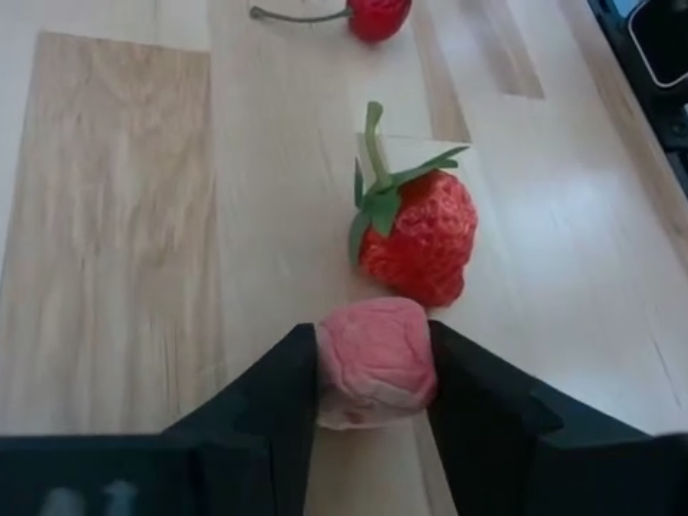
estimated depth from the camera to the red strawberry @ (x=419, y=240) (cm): 10.6
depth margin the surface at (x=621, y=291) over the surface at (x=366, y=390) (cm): 6.7
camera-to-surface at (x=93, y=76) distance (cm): 12.4
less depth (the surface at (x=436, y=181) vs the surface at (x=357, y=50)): surface at (x=436, y=181)
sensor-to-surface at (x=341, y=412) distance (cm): 9.4
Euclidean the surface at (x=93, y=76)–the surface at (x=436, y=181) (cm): 9.6
